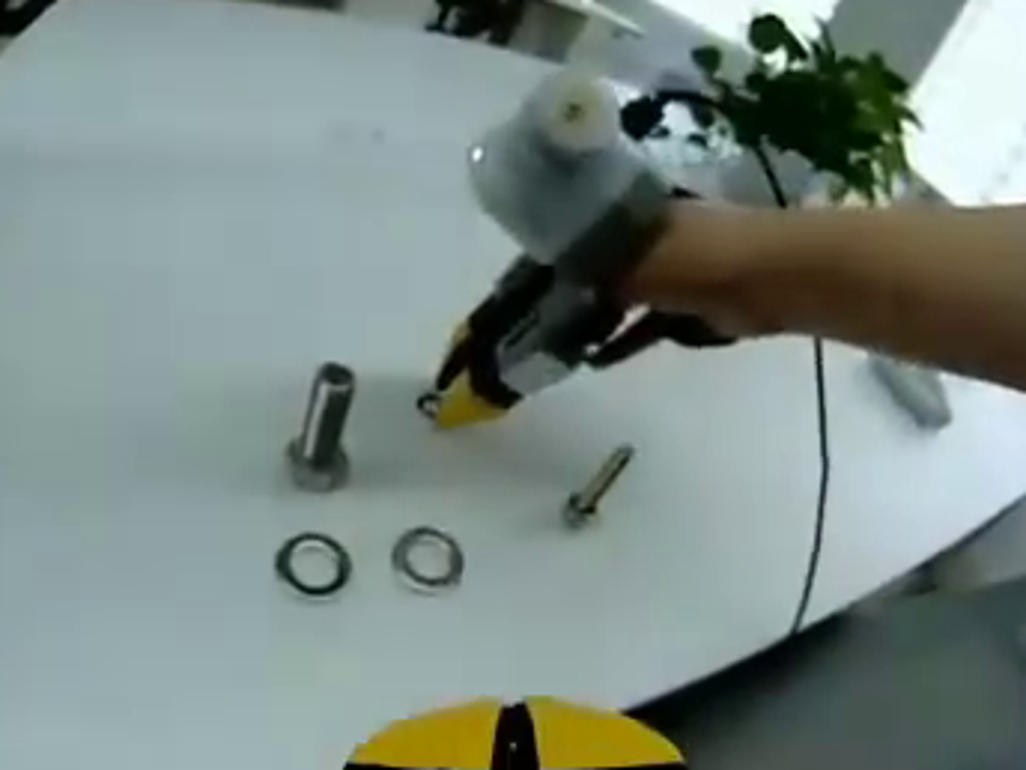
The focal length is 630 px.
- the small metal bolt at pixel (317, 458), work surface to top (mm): 66
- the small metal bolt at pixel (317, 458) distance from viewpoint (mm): 303
